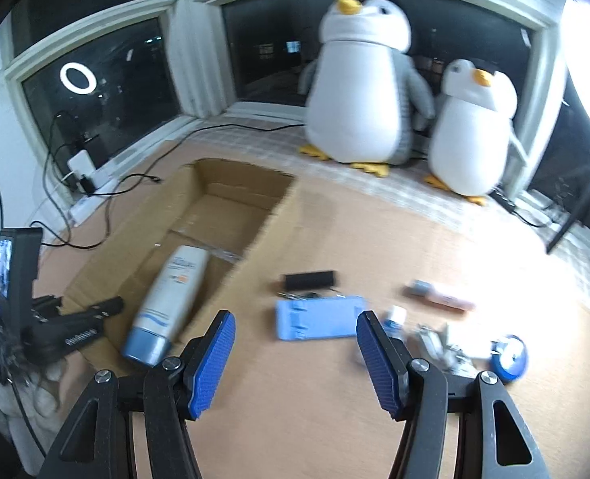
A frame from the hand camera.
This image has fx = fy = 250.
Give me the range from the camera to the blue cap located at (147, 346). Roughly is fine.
17 cm.
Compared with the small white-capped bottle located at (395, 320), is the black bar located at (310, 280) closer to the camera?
No.
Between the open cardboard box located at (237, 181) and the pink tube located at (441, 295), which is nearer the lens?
The pink tube.
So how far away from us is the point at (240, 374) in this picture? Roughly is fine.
19 cm.
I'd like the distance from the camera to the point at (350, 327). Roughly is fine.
21 cm.
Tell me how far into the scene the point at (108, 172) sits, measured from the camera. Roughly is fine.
39 cm.
